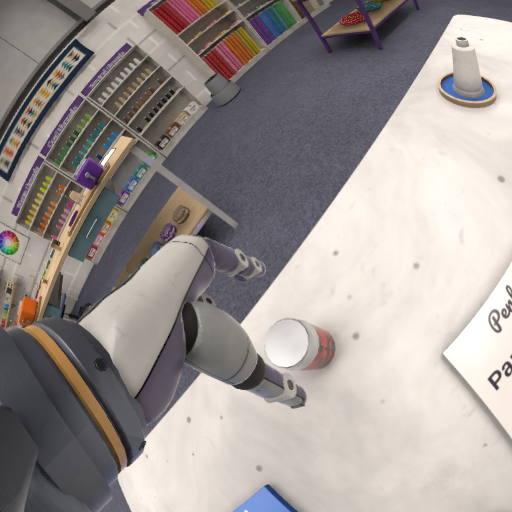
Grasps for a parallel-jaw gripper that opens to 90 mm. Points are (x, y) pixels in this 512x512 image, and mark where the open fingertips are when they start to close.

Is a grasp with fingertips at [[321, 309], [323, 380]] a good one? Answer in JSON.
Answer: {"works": false, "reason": "slips"}

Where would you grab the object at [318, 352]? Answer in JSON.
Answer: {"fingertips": [[291, 379], [307, 313]]}

